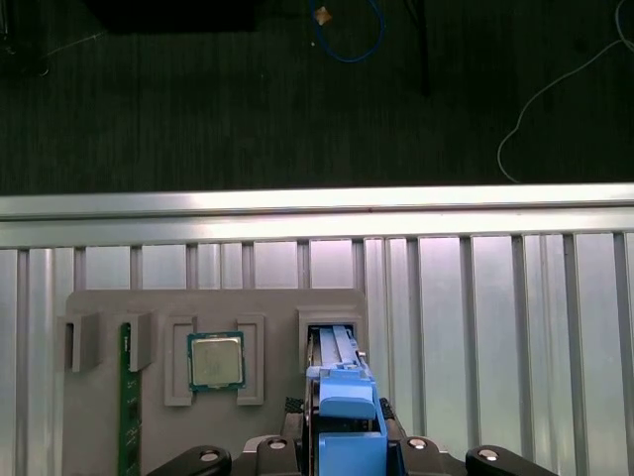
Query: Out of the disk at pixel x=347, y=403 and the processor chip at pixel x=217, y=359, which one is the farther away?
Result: The processor chip.
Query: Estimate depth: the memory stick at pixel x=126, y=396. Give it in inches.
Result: 9.6 in.
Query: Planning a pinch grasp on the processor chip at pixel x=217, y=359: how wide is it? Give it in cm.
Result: 3.8 cm.
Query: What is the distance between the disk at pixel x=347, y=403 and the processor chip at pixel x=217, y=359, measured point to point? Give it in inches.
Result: 6.1 in.
